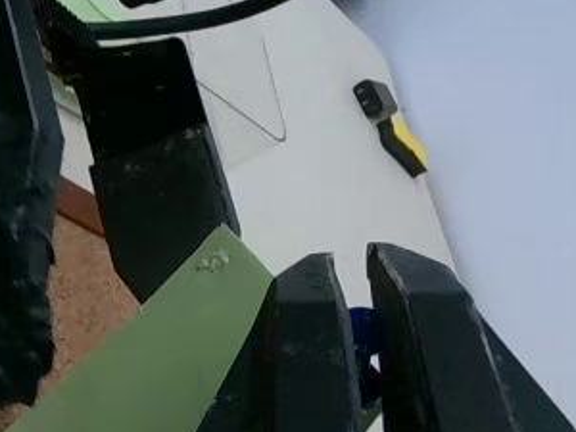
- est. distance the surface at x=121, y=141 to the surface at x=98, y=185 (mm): 11
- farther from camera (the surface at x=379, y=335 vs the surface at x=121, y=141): surface at x=121, y=141
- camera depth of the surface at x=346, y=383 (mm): 70
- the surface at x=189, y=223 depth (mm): 157
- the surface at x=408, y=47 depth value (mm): 964
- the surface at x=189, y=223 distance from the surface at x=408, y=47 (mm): 854
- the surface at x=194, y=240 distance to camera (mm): 155
